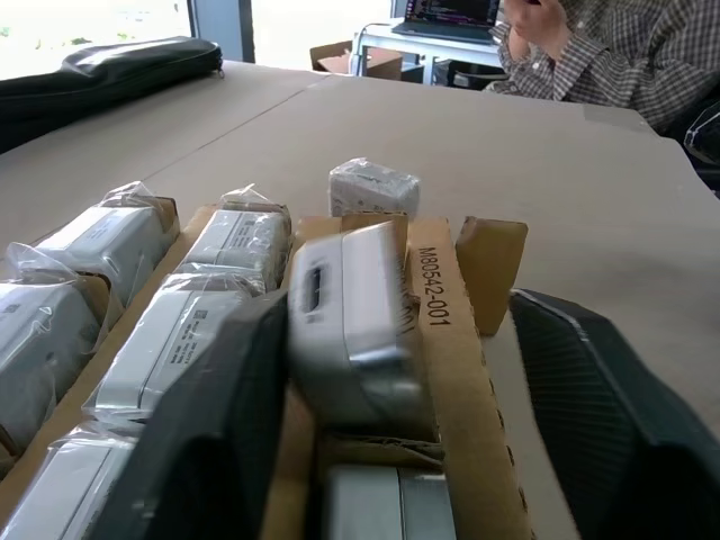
From the camera's point of view, is point [313, 245] or the checked shirt near [614, 51] farther away? checked shirt near [614, 51]
At what distance from the camera does point [111, 449] appear? Use inches. Leave out the unit. 3.2
Between point [582, 83] and point [128, 367], which is nearer the lens? point [128, 367]
What's the depth to point [358, 408]? Use inches. Leave out the unit. 3.2
what depth is point [90, 65] at
Use inches. Leave out the unit. 15.1
Find the depth of point [24, 322]. Use inches. Leave out the unit. 4.2
